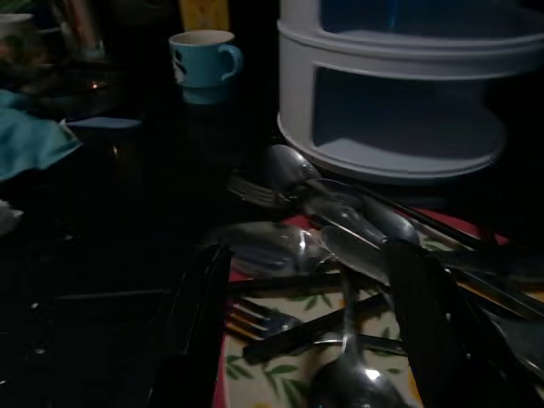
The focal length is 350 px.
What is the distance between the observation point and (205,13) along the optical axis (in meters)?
0.480

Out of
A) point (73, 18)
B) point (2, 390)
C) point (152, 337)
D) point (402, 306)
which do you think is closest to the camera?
point (152, 337)

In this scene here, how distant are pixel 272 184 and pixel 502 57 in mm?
205

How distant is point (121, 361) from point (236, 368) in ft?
0.229

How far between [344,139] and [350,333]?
0.684ft

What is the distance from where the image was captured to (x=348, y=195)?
0.274m

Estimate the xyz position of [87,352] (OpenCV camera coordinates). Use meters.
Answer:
(-0.109, 0.086, 0.198)

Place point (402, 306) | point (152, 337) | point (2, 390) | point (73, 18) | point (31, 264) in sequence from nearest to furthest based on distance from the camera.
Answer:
1. point (152, 337)
2. point (402, 306)
3. point (2, 390)
4. point (31, 264)
5. point (73, 18)

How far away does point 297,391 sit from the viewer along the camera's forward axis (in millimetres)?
166

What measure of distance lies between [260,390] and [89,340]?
110 millimetres

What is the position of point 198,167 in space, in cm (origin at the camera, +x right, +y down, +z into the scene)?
(-8.1, -3.8, 36.0)

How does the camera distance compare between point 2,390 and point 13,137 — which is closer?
point 2,390

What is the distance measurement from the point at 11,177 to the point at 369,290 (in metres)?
0.348

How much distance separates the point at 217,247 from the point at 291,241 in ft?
0.464

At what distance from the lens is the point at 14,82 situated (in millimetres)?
513

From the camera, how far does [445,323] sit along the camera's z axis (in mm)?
73

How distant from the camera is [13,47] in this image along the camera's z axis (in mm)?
542

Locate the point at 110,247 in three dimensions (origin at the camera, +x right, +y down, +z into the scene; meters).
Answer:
(-0.127, 0.034, 0.265)

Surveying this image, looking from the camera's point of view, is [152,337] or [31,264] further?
[31,264]

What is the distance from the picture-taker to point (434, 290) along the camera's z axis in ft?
0.266

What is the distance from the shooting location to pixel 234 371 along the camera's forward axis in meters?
0.172

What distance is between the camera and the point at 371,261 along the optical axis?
0.210 meters

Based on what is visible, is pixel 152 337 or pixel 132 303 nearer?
pixel 152 337
